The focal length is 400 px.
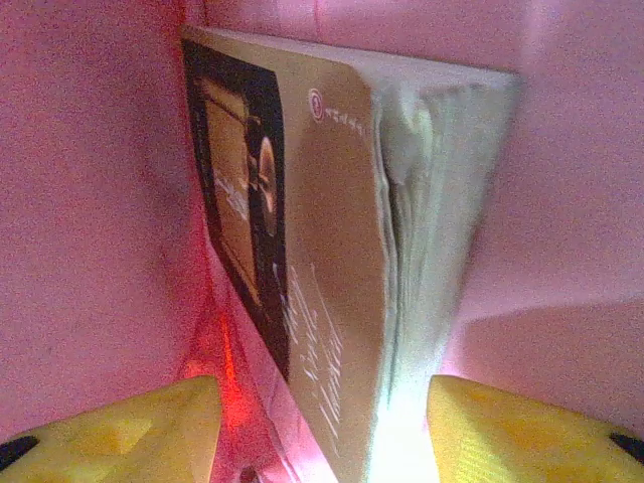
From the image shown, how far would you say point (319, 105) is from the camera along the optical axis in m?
0.09

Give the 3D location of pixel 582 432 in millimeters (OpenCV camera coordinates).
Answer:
(43, 31, 65)

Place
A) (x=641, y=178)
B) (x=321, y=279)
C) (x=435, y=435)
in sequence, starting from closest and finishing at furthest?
(x=641, y=178) → (x=435, y=435) → (x=321, y=279)

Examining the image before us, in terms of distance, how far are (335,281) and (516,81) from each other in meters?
0.06

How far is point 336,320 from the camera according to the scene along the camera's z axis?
10.8 centimetres

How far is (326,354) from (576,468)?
0.235 ft

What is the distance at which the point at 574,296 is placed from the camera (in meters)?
0.07

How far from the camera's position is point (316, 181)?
98mm

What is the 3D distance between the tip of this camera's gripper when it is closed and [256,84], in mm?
90

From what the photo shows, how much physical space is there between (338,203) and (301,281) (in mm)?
39

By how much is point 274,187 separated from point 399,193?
5.9cm

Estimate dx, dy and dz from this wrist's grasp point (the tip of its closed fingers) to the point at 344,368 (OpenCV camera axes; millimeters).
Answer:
(6, -1, 17)

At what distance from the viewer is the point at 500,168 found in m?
0.07

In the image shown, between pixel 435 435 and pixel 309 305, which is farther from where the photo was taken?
pixel 309 305

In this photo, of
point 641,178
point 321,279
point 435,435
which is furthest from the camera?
point 321,279

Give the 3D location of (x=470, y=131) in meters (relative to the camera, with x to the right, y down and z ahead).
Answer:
(0.026, -0.020, 0.069)

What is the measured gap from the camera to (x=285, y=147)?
0.361ft

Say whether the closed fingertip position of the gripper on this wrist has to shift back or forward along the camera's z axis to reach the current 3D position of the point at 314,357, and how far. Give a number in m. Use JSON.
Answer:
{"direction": "forward", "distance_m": 0.035}

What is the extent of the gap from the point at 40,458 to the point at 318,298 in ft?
0.24

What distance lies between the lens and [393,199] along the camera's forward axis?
75 millimetres

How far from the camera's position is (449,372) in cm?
9.8

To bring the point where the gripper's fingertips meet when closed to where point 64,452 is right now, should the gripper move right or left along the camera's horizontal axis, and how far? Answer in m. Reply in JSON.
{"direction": "left", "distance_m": 0.040}

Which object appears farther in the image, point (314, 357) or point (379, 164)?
point (314, 357)

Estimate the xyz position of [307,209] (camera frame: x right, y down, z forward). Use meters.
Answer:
(-0.004, -0.010, 0.107)

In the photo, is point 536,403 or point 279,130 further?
point 279,130

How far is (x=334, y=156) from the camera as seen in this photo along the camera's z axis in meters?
0.09
